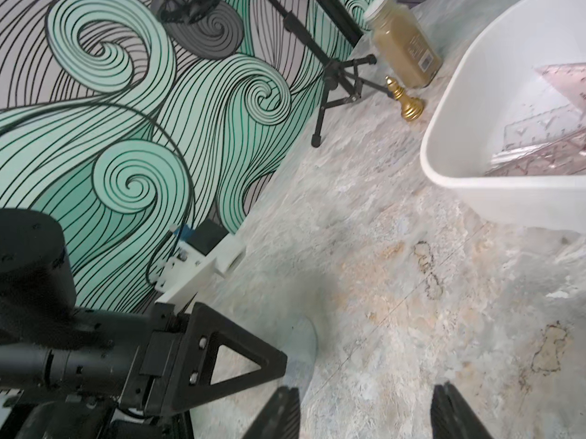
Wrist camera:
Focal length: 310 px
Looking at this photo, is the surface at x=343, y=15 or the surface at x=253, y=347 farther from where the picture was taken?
the surface at x=343, y=15
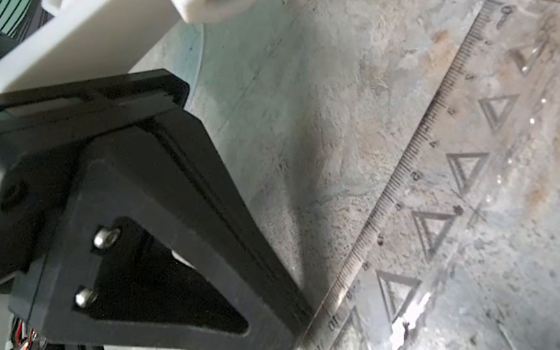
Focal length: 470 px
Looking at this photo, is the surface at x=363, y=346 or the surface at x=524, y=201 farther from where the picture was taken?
the surface at x=363, y=346
